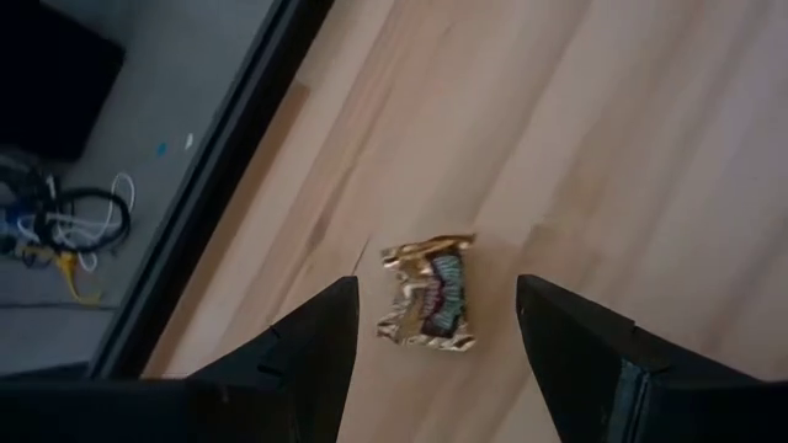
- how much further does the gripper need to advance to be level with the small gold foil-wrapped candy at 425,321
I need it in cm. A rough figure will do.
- 3 centimetres
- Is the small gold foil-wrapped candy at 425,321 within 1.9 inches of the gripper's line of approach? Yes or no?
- yes
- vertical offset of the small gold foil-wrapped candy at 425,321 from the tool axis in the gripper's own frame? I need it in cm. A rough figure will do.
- down 3 centimetres
